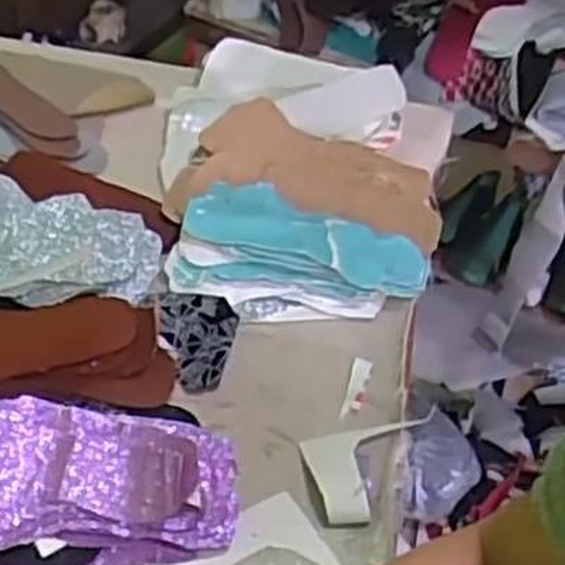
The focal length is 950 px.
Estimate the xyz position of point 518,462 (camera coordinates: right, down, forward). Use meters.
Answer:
(0.398, 0.303, 1.598)

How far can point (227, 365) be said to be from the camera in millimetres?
719

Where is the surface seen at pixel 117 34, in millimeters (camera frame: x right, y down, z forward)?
(-331, -492, 1922)

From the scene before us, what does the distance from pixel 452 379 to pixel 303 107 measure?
1.000m

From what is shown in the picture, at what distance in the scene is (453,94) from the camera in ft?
3.955

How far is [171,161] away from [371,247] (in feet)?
0.683

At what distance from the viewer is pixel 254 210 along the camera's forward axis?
2.629 ft

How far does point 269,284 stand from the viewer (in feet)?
2.536

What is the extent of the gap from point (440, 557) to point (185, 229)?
40.6 centimetres

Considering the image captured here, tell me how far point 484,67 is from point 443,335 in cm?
73.8

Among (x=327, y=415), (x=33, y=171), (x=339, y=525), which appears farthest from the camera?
(x=33, y=171)

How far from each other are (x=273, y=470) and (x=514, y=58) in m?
0.732

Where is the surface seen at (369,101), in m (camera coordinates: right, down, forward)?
(0.079, -0.165, 0.889)

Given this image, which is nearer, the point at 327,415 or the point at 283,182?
the point at 327,415

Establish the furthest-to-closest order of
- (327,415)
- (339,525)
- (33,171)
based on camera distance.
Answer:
(33,171), (327,415), (339,525)

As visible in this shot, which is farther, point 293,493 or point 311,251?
point 311,251

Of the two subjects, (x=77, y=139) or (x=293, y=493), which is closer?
(x=293, y=493)

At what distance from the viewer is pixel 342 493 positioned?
24.89 inches

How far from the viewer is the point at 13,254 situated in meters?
0.730

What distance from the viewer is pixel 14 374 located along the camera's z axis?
0.660 m

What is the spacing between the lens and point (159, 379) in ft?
2.274

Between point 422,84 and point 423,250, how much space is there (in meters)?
0.452

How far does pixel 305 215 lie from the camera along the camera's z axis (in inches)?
31.84
